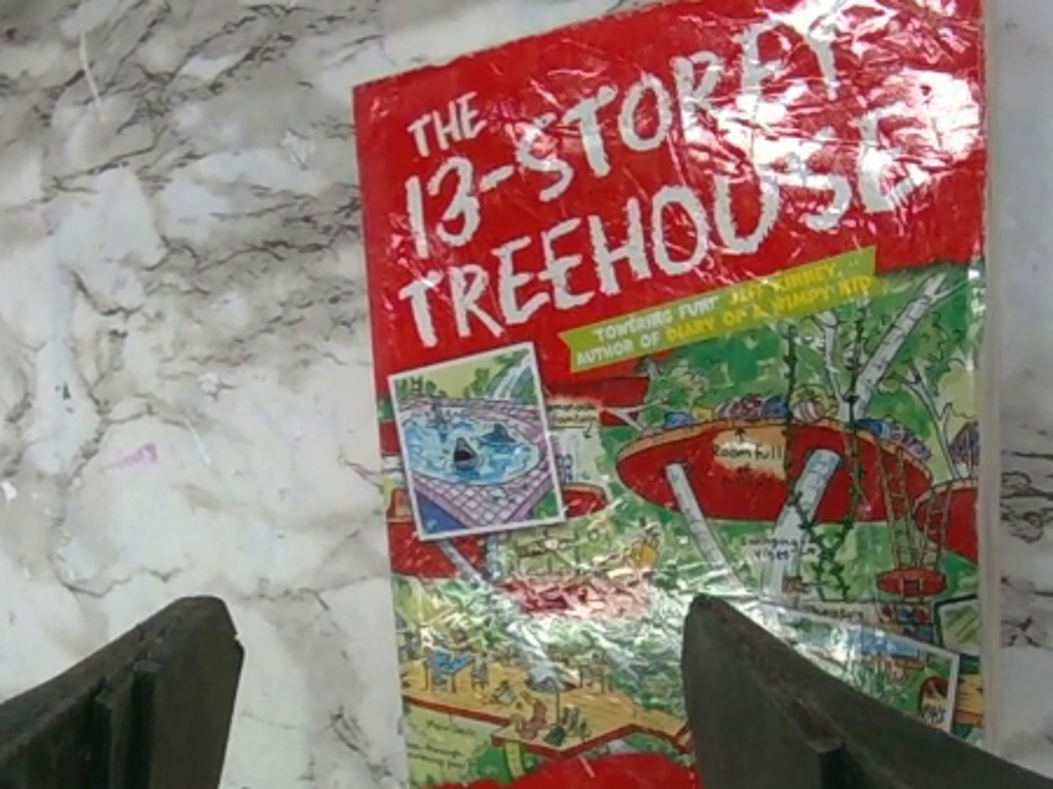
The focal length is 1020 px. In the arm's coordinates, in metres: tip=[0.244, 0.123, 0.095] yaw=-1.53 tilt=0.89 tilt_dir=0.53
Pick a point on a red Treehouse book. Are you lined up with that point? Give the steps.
Red Treehouse book: pixel (672, 186)
Going straight down, the gripper lands at: (633, 549)
Error right in the picture ≈ 0.010 m
Error up in the picture ≈ 0.070 m
Picture right, in the arm's axes = (cos(yaw), sin(yaw)) = (cos(-1.53), sin(-1.53)) = (0.041, -0.999)
Picture up, in the arm's axes = (-sin(yaw), cos(yaw)) = (0.999, 0.041)
Move = error right · picture right + error up · picture up = 0.010 · (0.041, -0.999) + 0.070 · (0.999, 0.041) = (0.070, -0.007) m
New position = tip + move = (0.244, 0.123) + (0.070, -0.007) = (0.314, 0.116) m
Distance to move = √(0.070² + (-0.007)²) = 0.070 m
Lined up (within 0.02 m)? 0.070 ≥ 0.02, so no
